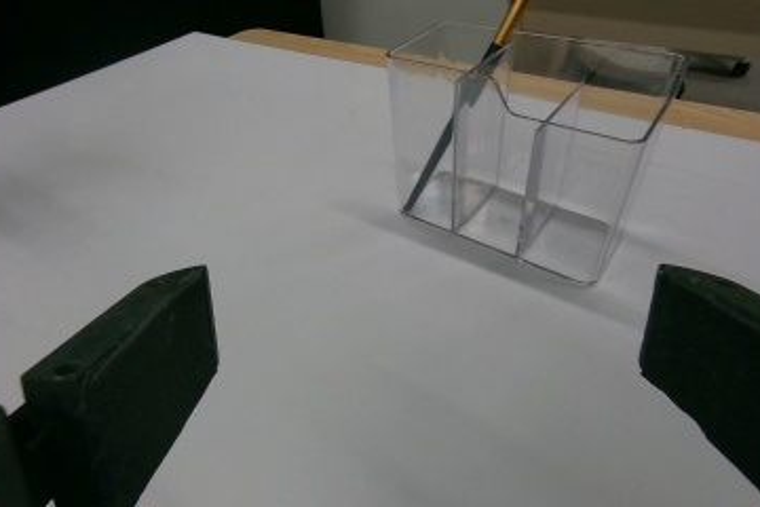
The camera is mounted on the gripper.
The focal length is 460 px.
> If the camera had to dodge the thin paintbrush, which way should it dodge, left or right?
left
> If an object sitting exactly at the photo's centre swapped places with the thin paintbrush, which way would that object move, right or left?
right
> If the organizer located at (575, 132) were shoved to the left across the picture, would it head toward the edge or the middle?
the middle
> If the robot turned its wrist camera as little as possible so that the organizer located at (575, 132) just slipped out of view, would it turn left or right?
left
